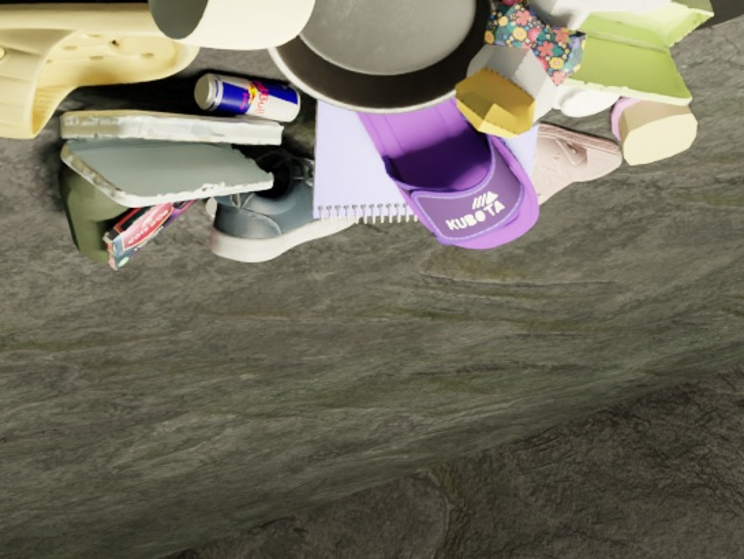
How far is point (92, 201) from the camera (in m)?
1.13
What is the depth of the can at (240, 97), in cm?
111.8
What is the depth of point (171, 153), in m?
1.04
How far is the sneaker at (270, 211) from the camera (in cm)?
125.1
